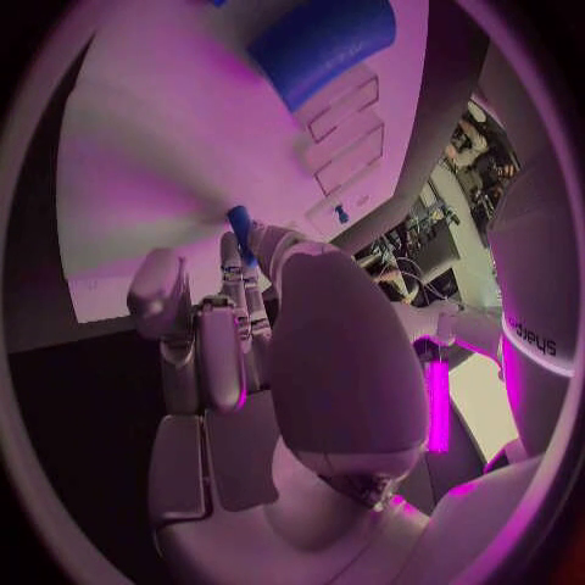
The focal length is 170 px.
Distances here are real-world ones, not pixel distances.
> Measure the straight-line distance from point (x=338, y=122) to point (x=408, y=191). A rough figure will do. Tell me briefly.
It comes to 37 cm.
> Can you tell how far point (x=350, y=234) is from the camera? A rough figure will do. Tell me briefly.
Maybe 40 cm.
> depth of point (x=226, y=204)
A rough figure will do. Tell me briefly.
Maybe 12 cm.
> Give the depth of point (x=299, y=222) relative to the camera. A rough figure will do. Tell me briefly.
Depth: 21 cm.
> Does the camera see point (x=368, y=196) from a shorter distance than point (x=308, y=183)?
No
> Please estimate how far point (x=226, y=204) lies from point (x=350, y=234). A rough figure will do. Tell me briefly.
Best guess: 35 cm.
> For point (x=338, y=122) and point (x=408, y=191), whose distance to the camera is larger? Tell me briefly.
Point (x=408, y=191) is further.
